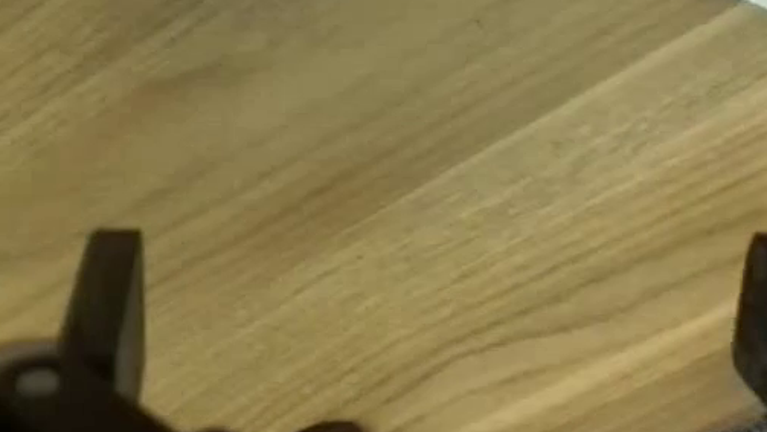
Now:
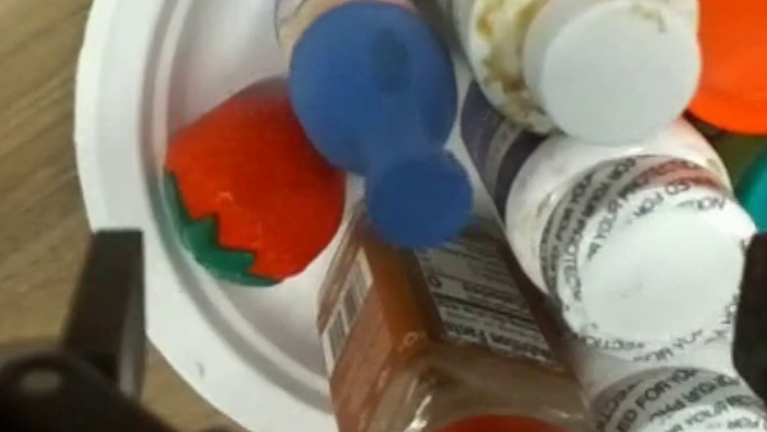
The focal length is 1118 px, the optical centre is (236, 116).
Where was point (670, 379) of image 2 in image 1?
out of view
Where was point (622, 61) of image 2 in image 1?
out of view
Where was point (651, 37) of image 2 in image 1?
out of view
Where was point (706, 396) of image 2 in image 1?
out of view
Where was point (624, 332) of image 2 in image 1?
out of view
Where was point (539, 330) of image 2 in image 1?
out of view
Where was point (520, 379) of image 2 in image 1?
out of view
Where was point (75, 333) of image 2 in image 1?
on the gripper
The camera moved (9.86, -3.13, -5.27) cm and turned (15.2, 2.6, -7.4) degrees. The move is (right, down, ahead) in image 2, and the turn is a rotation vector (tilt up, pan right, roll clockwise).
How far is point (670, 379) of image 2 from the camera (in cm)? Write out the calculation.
Match in image 1: out of view, so can't triangulate
Depth ≈ 23.8 cm
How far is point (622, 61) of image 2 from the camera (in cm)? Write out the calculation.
Match in image 1: out of view, so can't triangulate
Depth ≈ 18.3 cm
